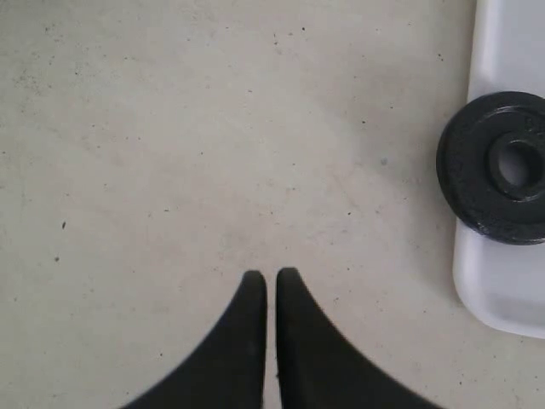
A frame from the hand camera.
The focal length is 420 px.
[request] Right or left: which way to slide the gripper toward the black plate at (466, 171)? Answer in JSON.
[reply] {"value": "right"}
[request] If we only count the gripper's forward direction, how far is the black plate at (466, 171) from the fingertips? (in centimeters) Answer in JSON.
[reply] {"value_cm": 13.3}
